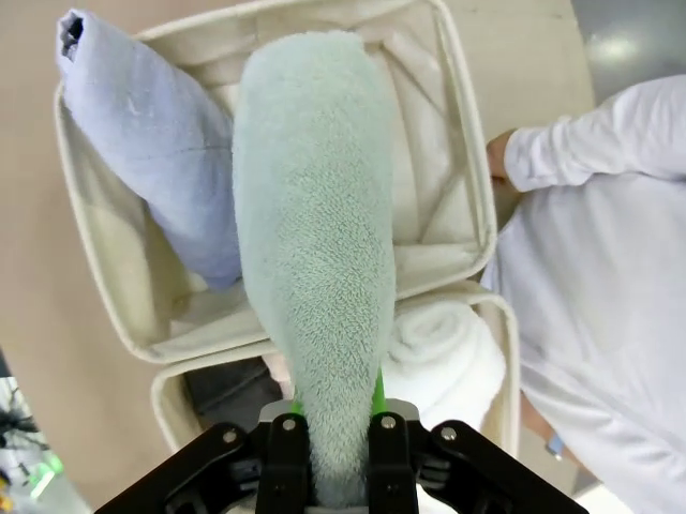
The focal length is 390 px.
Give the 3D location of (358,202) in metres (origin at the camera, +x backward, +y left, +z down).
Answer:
(-0.125, -0.005, -0.021)

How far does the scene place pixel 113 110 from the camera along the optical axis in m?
0.177

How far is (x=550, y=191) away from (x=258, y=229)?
41.3cm

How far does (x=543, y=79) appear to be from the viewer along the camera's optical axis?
3.993ft

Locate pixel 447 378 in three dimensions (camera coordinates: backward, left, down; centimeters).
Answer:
(-23.6, -6.7, 7.2)

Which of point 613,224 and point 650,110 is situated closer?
point 650,110

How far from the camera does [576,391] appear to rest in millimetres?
346

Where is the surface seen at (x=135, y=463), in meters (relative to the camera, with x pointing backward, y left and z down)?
(-0.409, 0.270, 0.256)

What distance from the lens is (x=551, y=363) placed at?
0.376 meters

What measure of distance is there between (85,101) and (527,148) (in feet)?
1.453

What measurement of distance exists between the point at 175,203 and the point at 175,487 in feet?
0.711

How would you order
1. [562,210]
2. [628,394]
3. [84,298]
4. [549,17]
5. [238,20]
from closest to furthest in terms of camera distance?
1. [238,20]
2. [628,394]
3. [84,298]
4. [562,210]
5. [549,17]

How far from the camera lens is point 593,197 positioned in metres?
0.354

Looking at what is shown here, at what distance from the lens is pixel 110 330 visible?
0.366 m

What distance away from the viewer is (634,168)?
0.304 m

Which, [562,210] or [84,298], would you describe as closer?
[84,298]

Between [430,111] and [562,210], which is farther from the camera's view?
[562,210]

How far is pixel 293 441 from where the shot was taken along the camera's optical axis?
94mm

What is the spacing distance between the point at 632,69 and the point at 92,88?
204.6cm

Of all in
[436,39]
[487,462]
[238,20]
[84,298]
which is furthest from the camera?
[84,298]

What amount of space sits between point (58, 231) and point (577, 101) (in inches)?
65.38

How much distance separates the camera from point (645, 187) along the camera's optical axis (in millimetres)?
292

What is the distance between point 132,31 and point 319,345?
37.8 centimetres
